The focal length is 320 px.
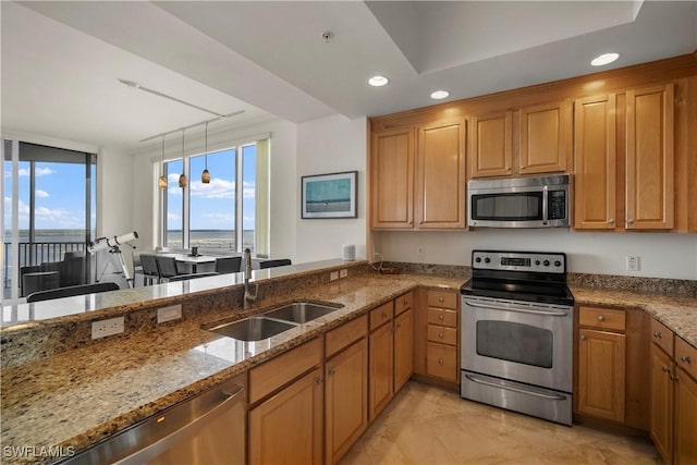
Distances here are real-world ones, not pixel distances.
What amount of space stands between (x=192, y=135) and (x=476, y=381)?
5.29 meters

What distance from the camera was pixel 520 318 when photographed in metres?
2.36

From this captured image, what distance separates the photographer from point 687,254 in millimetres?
2352

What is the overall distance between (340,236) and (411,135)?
128 cm

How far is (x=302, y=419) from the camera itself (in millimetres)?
1476

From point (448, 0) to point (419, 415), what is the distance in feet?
9.95

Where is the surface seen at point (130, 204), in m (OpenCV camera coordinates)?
(-4.39, -0.57, 6.41)

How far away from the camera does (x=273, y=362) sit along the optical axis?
1305mm

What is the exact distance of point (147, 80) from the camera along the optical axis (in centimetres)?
321

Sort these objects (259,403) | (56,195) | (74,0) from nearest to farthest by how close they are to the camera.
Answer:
(259,403)
(74,0)
(56,195)

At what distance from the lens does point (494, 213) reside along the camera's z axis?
8.93 feet

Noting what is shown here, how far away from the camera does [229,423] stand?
3.54ft

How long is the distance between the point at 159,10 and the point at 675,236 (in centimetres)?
374

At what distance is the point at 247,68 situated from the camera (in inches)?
95.4

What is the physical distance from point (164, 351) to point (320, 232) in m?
2.46

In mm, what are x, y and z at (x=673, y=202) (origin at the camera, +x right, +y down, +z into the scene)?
(2207, -207, 2166)

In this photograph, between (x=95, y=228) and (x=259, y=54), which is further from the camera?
(x=95, y=228)

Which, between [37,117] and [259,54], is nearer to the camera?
[259,54]

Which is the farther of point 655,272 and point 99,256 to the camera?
point 99,256

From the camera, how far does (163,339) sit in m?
1.39

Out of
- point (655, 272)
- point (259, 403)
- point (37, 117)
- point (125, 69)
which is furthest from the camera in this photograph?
point (37, 117)

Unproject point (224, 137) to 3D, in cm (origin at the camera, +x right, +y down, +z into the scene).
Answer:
(-194, -149, 501)

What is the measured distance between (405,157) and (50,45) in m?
3.15
